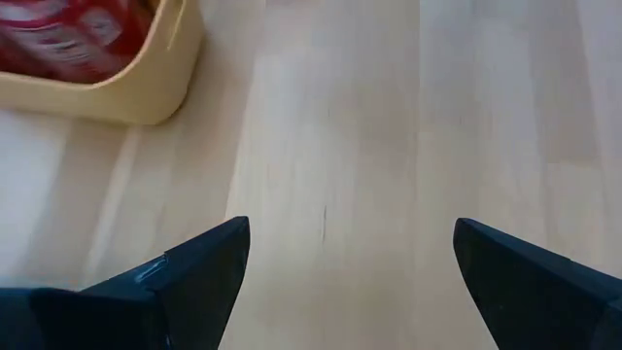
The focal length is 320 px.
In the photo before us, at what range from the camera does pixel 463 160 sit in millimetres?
244

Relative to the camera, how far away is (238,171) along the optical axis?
0.244 metres

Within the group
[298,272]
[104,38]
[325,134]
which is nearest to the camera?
[104,38]

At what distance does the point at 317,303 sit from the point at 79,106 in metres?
0.214

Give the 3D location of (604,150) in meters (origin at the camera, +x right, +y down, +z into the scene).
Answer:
(0.229, -0.022, 0.246)

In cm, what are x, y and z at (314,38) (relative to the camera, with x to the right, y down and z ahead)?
(0.1, -12.4, 27.9)

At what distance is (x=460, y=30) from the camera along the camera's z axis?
280 mm

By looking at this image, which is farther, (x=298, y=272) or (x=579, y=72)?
(x=579, y=72)

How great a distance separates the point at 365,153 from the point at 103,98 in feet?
0.598

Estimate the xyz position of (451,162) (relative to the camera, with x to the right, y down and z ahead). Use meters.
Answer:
(0.107, -0.012, 0.244)

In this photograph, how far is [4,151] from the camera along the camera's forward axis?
0.250 meters

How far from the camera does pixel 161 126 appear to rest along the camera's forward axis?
255mm

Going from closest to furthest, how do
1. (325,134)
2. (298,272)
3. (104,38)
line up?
(104,38), (298,272), (325,134)

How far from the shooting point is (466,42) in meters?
0.276

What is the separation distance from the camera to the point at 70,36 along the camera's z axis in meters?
0.162

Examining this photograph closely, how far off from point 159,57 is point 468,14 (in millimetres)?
266

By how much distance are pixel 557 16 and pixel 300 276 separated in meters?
0.323

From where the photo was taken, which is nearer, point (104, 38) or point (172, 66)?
point (104, 38)

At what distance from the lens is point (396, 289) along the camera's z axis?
0.218m

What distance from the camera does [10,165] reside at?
0.247 metres

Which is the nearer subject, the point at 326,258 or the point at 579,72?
the point at 326,258

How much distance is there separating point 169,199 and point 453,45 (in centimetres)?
27.1

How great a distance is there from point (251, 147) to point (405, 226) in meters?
0.133
